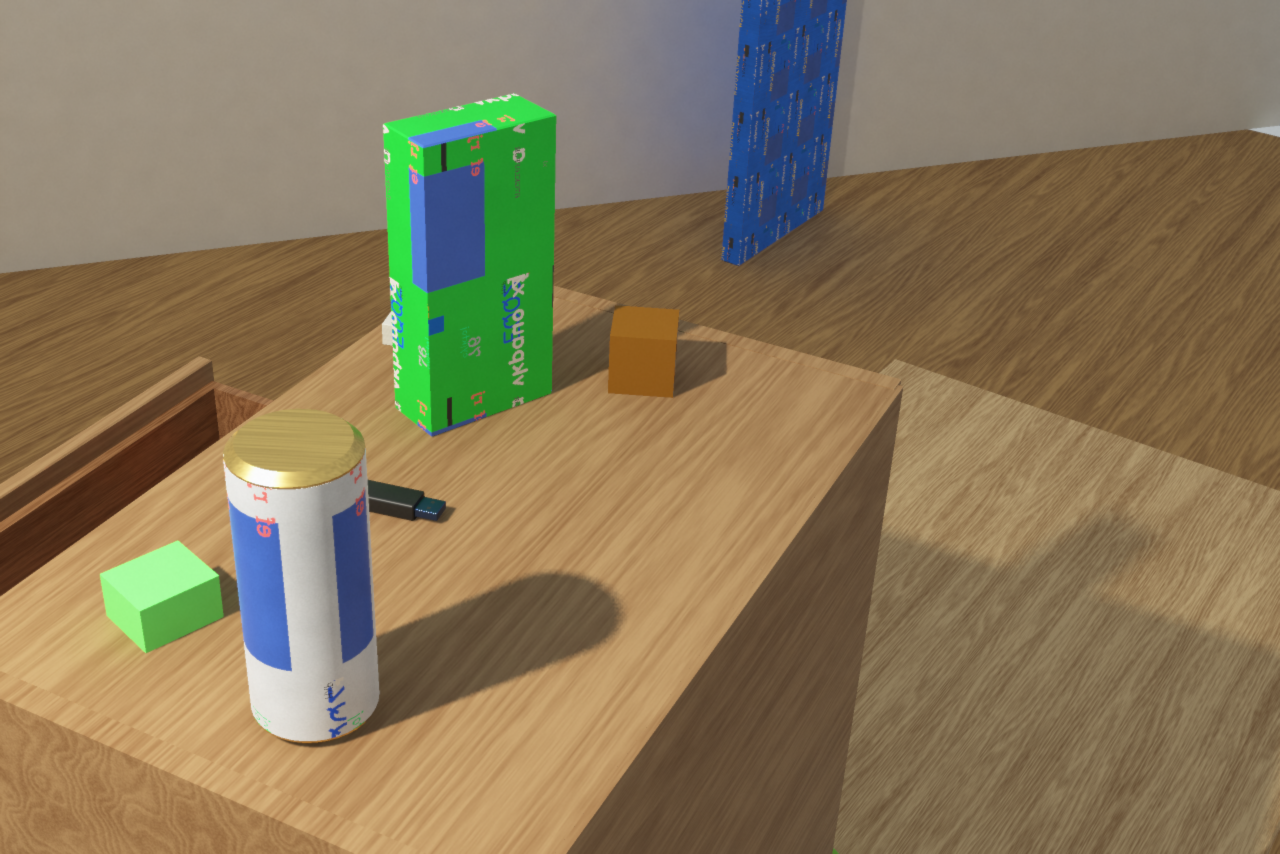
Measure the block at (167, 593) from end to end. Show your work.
True span: about 5.0 cm
Edge pixels: (110, 618), (215, 573)
Span in pixels = sqrt((215 - 110)^2 + (618 - 573)^2) = 114 px
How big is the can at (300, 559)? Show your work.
True span: about 13.9 cm
Edge pixels: (291, 409), (312, 742)
Span in pixels = sqrt((312 - 291)^2 + (742 - 409)^2) = 334 px
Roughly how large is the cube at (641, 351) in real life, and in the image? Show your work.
True span: about 5.0 cm
Edge pixels: (639, 394), (645, 307)
Span in pixels = sqrt((645 - 639)^2 + (394 - 307)^2) = 87 px
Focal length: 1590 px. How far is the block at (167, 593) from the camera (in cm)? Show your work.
Depth = focal length * true span / span in pixels = 1590 * 5.0 / 114 = 69.7 cm
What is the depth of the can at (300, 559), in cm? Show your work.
Depth = focal length * true span / span in pixels = 1590 * 13.9 / 334 = 66.2 cm
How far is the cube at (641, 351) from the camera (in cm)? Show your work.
Depth = focal length * true span / span in pixels = 1590 * 5.0 / 87 = 91.4 cm
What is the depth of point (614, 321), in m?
0.90
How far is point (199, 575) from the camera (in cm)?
70.9
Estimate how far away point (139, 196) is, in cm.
377.8
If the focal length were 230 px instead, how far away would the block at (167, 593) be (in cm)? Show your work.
Depth = focal length * true span / span in pixels = 230 * 5.0 / 114 = 10.1 cm
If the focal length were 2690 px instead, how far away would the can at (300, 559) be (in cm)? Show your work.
Depth = focal length * true span / span in pixels = 2690 * 13.9 / 334 = 111.9 cm
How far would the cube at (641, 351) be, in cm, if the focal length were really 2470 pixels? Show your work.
Depth = focal length * true span / span in pixels = 2470 * 5.0 / 87 = 142.0 cm
